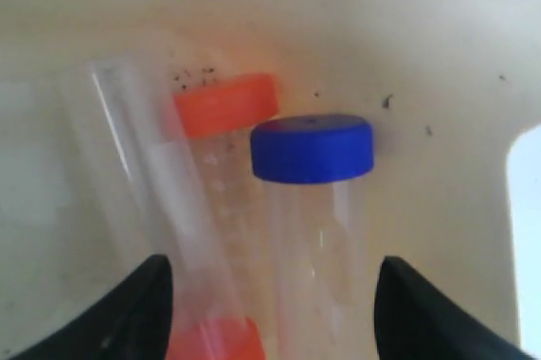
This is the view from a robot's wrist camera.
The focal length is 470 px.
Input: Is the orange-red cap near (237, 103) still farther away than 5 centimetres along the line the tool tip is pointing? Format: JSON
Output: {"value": false}
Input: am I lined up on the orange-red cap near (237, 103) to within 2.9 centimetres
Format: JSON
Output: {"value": false}
